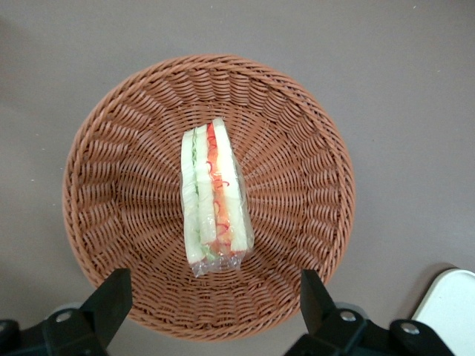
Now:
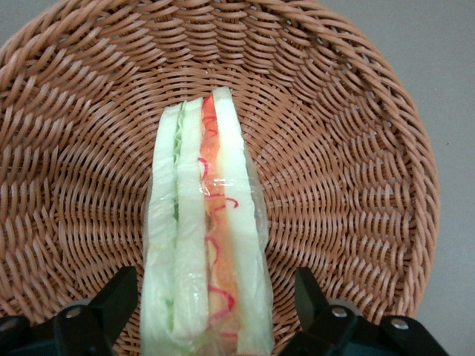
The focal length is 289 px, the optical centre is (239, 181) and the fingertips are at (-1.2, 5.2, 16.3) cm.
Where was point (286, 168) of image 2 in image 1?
[262, 164]
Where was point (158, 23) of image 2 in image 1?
[178, 84]
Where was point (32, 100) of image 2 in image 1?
[108, 134]
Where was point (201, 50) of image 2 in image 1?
[204, 95]
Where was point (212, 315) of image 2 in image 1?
[218, 234]
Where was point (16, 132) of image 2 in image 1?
[100, 153]
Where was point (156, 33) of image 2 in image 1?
[176, 89]
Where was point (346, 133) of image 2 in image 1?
[299, 139]
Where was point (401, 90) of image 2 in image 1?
[324, 114]
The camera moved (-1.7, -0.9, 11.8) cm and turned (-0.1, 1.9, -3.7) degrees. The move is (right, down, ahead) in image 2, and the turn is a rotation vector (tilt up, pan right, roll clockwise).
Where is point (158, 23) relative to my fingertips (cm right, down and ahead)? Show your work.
In image 1: (178, 84)
Lens distortion: small
Corrected for the turn = (178, 84) rotated by (0.1, -1.9, 3.7) degrees = (174, 79)
Parallax in y = 79 - 23 = 56 px
Pixels from centre = 79 - 181 = -102 px
Depth = (focal length · move down - pixels from centre · move ahead) / parallax = (289 · (-0.9) - (-102) · 11.8) / 56 = (-260.1 - (-1203.6)) / 56 = 943.5 / 56 = 16.8 cm
Right of the camera = (x - centre x) · depth / focal length = (158 - 239) · 16.8 / 289 = -4.7 cm
Down from the camera = (y - centre y) · depth / focal length = (23 - 181) · 16.8 / 289 = -9.2 cm
From the fingertips = (right, down, depth) - fingertips = (-4.7, -9.2, 16.8) - (-1.2, 5.2, 16.3) = (-3.5, -14.4, 0.5) cm
Would the fingertips close on that exact spot? no
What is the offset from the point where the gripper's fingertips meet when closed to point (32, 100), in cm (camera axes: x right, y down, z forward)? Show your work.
In image 1: (108, 134)
Lens distortion: small
Corrected for the turn = (108, 134) rotated by (0.1, -1.9, 3.7) degrees = (100, 124)
Parallax in x = 100 - 32 = 68 px
Pixels from centre = 100 - 239 = -139 px
Depth = (focal length · move right - pixels from centre · move ahead) / parallax = (289 · (-1.7) - (-139) · 11.8) / 68 = (-491.3 - (-1640.2)) / 68 = 1148.9 / 68 = 16.9 cm
Right of the camera = (x - centre x) · depth / focal length = (32 - 239) · 16.9 / 289 = -12.1 cm
Down from the camera = (y - centre y) · depth / focal length = (100 - 181) · 16.9 / 289 = -4.7 cm
From the fingertips = (right, down, depth) - fingertips = (-12.1, -4.7, 16.9) - (-1.2, 5.2, 16.3) = (-10.9, -9.9, 0.6) cm
Would the fingertips close on that exact spot? no
